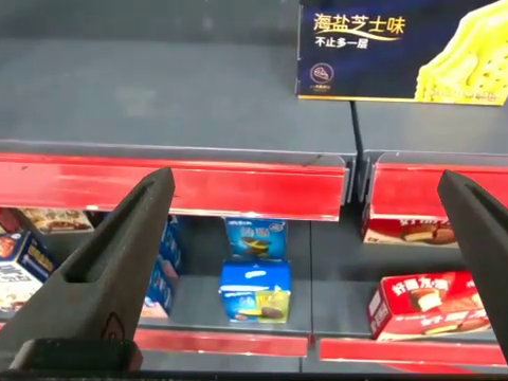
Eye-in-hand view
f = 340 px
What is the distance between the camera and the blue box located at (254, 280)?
18.5 inches
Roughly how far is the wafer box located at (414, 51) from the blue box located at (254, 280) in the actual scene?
13.7 inches
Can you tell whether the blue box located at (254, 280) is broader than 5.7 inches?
no
